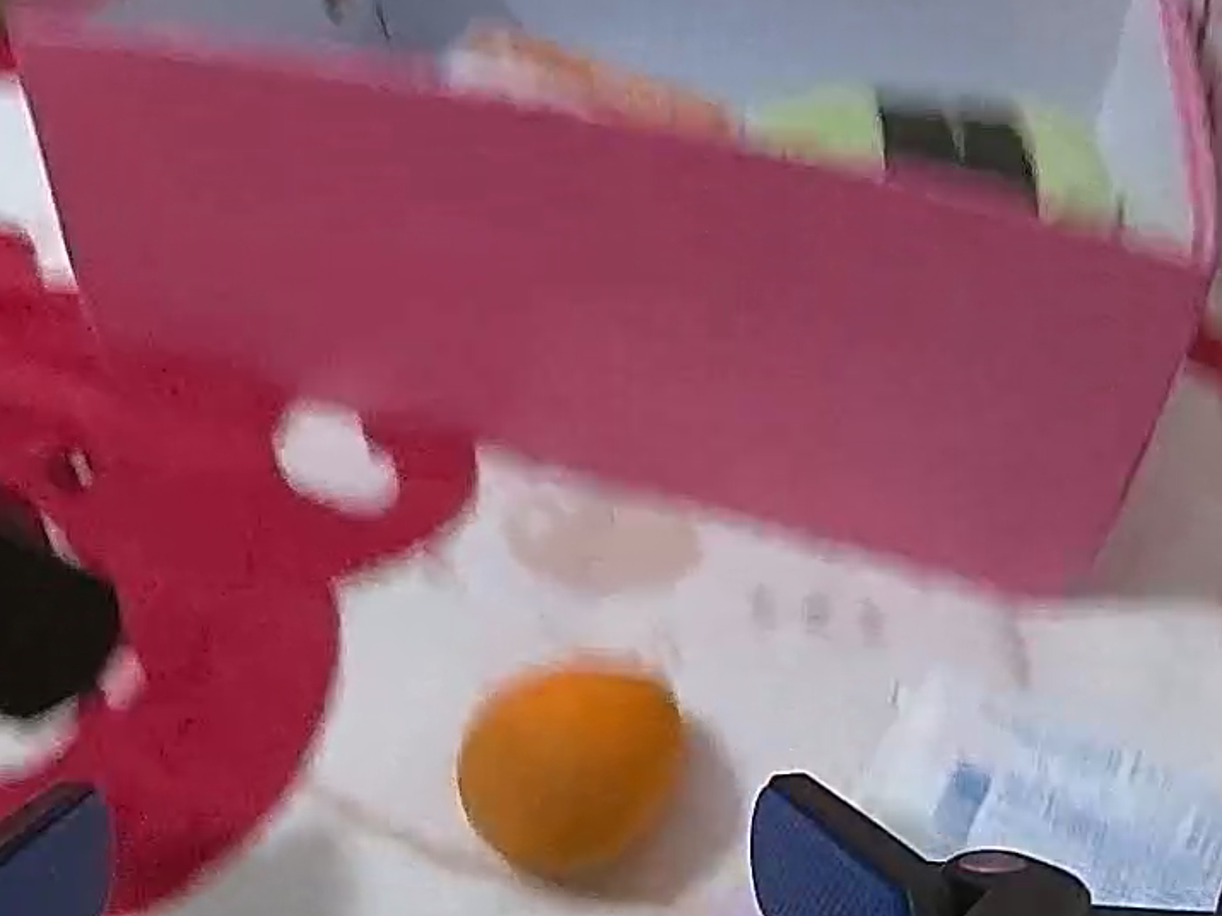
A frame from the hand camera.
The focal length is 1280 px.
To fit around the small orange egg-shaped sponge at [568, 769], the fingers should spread 1.8 inches.
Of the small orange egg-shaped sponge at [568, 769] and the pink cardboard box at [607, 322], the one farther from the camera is the pink cardboard box.
